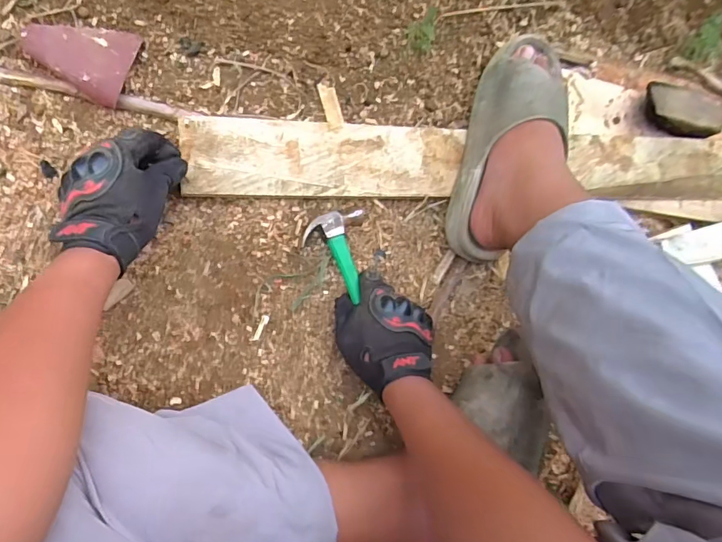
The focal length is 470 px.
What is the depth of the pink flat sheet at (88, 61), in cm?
49.9
